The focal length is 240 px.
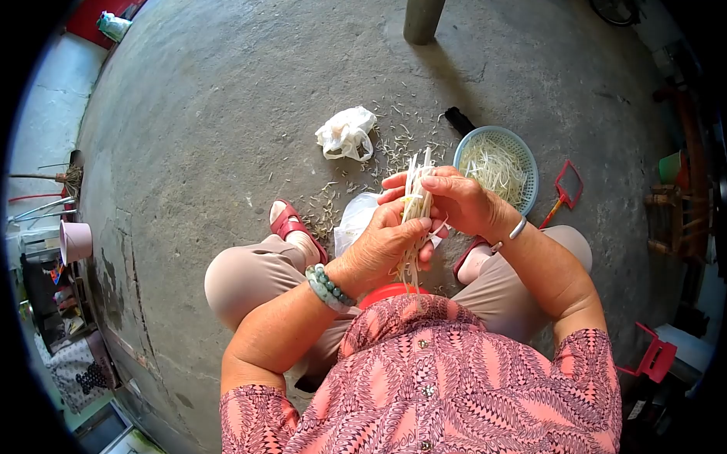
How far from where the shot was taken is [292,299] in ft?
0.838

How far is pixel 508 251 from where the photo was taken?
0.268 meters

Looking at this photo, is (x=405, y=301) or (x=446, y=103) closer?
(x=405, y=301)

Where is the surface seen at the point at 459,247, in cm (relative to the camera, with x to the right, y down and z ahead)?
(30.2, 6.6, 70.5)

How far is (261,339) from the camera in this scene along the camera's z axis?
0.778 feet

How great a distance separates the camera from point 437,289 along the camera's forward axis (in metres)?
0.719

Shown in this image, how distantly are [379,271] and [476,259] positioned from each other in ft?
1.562

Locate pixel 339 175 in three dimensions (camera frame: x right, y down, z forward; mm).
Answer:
(-73, -156, 714)

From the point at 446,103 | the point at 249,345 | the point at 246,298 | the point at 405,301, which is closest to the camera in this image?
the point at 249,345

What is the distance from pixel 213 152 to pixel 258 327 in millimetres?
796

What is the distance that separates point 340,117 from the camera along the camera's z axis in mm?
674

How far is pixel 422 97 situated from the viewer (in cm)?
68.2

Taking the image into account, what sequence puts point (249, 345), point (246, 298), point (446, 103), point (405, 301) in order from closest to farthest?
point (249, 345)
point (246, 298)
point (405, 301)
point (446, 103)

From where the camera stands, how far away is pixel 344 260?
261 millimetres

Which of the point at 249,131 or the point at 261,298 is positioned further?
the point at 249,131

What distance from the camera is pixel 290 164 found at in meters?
0.728

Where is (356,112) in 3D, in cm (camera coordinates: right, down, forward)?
(-2.5, -35.1, 67.0)

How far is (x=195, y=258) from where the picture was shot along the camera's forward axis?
801 mm

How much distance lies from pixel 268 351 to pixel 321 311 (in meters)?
0.085

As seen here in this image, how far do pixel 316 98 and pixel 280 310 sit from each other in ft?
2.295

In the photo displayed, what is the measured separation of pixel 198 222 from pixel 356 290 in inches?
32.91

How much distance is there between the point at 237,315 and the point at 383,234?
22.3 cm
